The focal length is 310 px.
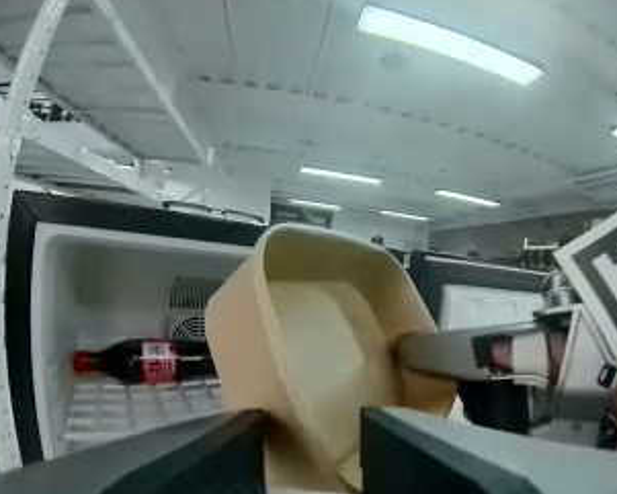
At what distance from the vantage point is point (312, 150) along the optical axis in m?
4.556

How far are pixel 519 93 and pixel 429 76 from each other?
832 mm

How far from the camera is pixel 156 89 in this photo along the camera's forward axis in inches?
45.46

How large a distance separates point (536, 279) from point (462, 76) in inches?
102.88

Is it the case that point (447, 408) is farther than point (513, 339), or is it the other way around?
point (447, 408)

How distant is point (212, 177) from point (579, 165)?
17.813ft

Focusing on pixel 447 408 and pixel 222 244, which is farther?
pixel 222 244

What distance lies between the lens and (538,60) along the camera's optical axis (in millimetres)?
1805

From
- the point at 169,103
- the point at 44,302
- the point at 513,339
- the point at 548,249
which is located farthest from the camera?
the point at 548,249

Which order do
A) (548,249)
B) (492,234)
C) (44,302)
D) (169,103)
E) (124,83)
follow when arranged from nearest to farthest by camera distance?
(44,302)
(124,83)
(169,103)
(548,249)
(492,234)

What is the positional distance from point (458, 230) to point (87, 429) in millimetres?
5822

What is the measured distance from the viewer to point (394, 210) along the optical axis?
517.9cm

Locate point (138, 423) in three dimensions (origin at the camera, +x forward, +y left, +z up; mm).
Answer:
(284, 186, -193)

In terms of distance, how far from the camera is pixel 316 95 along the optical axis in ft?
9.940

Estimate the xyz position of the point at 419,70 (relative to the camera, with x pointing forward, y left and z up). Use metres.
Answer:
(2.342, -0.934, 1.495)

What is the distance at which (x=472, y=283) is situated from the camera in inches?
14.26

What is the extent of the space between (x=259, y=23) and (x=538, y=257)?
4.746 m

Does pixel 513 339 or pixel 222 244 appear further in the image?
pixel 222 244

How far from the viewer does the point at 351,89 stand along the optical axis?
2843mm

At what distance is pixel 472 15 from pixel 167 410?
2.437 metres

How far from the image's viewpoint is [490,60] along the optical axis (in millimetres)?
1525

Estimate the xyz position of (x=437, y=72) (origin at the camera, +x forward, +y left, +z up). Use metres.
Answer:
(2.312, -1.086, 1.474)

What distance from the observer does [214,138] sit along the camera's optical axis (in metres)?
4.575
